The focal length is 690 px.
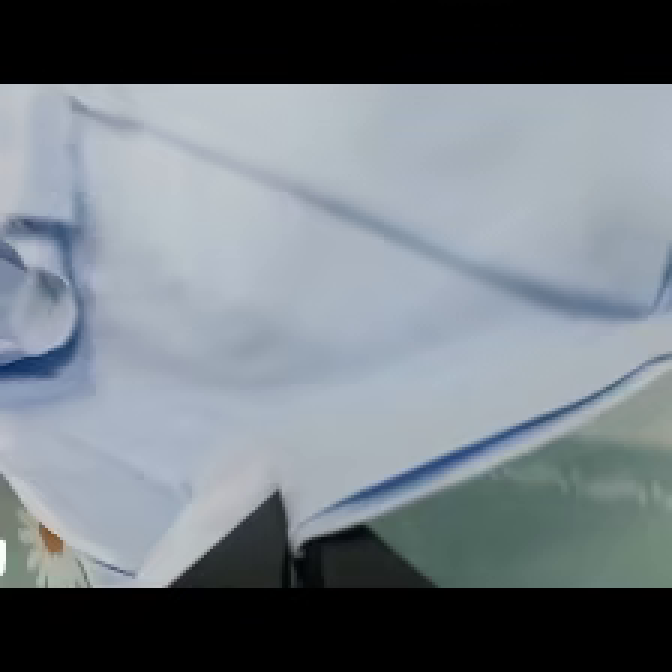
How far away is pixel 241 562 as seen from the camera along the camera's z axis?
14.1 centimetres

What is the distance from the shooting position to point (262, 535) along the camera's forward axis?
0.156m

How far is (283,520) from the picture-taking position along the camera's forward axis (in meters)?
0.168

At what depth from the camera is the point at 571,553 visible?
1.096 feet

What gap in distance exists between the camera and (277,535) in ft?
0.517

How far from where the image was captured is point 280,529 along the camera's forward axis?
16.1 cm
